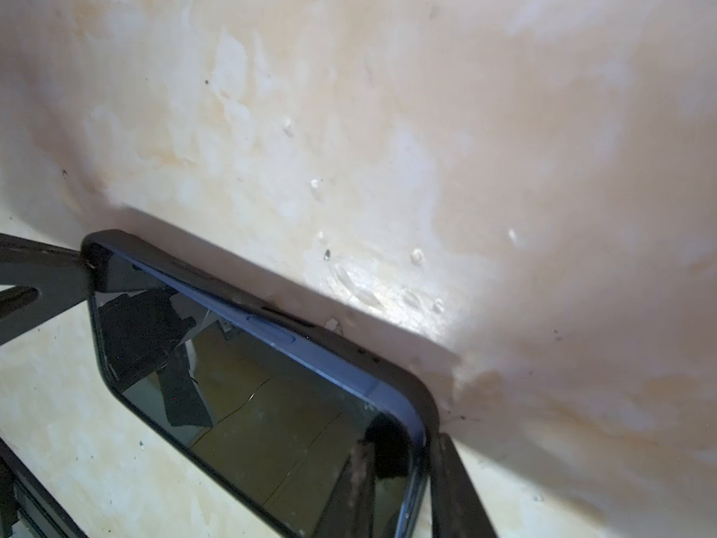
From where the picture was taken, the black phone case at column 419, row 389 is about 4 in away.
